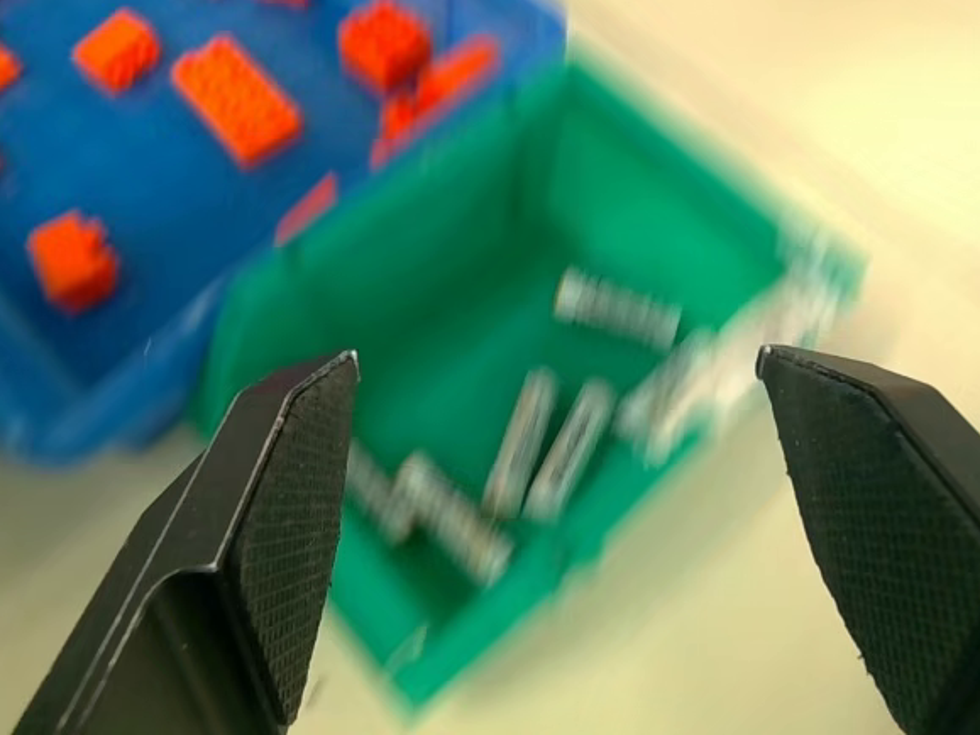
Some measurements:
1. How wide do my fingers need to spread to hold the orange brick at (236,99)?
3.5 cm.
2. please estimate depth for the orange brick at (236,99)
30.4 cm.
